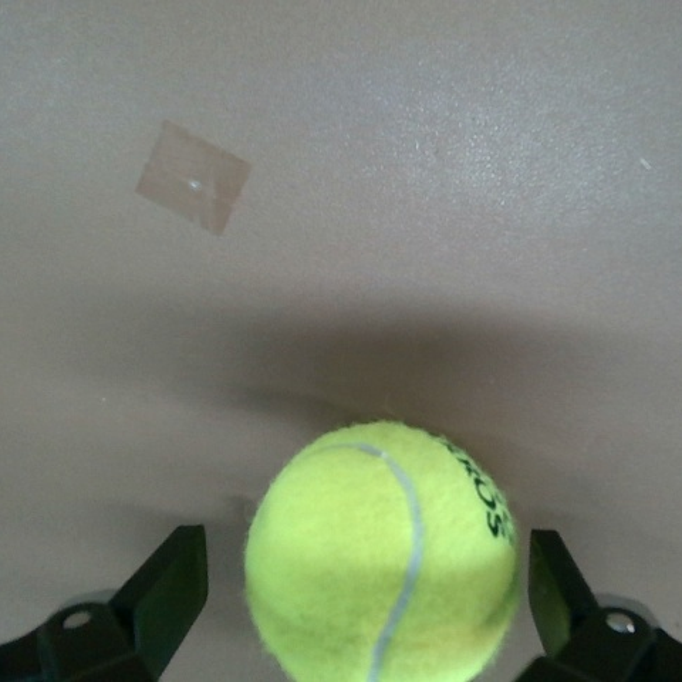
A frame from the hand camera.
1. Give the distance from the end effector fingertips to the yellow-green tennis ball. A rough figure will do.
~2 in
